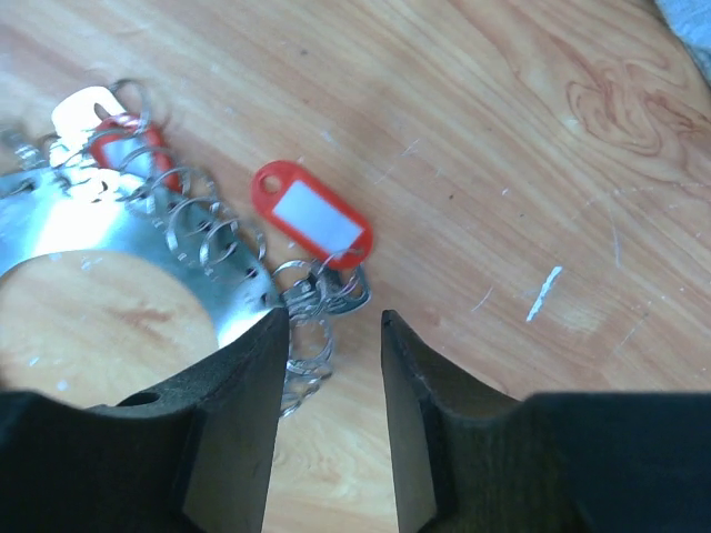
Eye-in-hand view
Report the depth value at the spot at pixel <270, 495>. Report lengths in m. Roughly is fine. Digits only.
0.20
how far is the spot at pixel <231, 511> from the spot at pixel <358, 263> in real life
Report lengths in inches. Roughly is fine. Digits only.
4
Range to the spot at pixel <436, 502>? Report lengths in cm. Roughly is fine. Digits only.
6
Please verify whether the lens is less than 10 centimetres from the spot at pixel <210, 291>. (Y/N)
N
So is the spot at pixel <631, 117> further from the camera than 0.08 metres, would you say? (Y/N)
Y
